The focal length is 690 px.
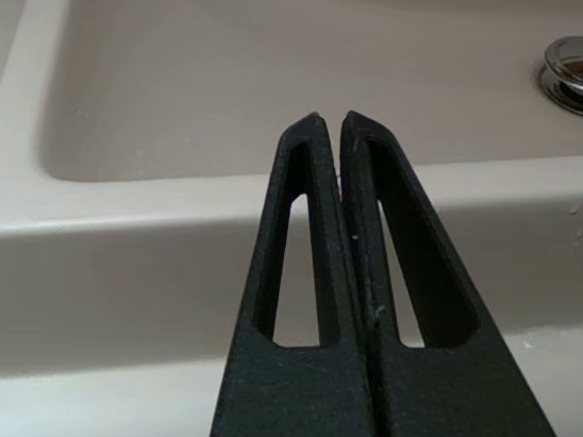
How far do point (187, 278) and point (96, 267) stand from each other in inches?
0.90

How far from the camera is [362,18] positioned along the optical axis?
0.469 metres

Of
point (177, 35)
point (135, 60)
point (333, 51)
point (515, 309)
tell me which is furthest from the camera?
point (333, 51)

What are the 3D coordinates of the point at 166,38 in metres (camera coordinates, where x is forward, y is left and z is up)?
(0.339, 0.063, 0.090)

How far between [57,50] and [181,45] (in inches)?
5.82

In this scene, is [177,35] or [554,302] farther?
[177,35]

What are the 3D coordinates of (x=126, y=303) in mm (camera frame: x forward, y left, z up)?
(180, 43, -22)

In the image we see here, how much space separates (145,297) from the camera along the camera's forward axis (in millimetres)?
179

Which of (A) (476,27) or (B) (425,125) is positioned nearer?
(B) (425,125)

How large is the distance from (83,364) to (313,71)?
25.8 cm

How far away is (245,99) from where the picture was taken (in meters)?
0.348

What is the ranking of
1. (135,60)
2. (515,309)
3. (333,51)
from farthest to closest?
(333,51), (135,60), (515,309)

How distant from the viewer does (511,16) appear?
489mm

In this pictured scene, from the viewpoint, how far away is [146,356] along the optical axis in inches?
7.64

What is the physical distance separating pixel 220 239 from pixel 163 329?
3.5 cm

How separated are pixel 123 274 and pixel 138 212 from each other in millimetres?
18

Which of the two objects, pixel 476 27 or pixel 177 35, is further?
pixel 476 27

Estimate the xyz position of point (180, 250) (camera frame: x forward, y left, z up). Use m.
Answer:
(0.171, 0.028, -0.008)

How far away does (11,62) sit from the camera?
0.199 m

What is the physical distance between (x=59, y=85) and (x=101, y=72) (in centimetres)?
4.5

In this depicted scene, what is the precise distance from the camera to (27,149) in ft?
0.575

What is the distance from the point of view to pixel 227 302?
184 millimetres

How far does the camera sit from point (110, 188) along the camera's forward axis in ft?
0.561
